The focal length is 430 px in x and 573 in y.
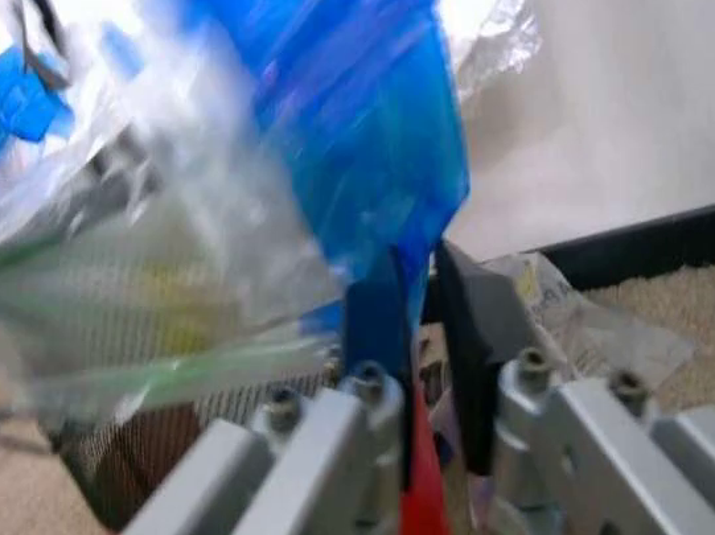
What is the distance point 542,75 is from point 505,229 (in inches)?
5.33

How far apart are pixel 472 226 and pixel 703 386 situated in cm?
25.9

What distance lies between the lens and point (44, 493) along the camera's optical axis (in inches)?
25.89

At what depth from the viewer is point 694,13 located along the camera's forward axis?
37.7 centimetres

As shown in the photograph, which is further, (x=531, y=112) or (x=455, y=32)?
(x=531, y=112)

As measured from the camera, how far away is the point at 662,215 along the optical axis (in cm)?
43.6

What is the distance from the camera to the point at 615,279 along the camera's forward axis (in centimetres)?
47.2

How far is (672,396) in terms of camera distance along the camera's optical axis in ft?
1.10

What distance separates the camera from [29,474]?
731 millimetres

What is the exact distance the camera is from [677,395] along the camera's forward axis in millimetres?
335

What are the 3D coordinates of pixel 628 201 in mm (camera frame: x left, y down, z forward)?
(-290, -53, 444)

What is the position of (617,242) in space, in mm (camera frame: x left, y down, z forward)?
(-288, -21, 460)

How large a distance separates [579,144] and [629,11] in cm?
10.1

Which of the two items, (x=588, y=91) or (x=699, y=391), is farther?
(x=588, y=91)

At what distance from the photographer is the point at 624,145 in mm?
429

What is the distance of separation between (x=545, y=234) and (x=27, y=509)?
776 mm

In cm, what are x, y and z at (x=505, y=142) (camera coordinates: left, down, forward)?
(-16.7, -10.5, 47.5)

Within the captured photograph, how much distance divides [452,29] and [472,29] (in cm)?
1.7

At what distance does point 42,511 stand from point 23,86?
0.54m

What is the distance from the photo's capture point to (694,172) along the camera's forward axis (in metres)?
0.41
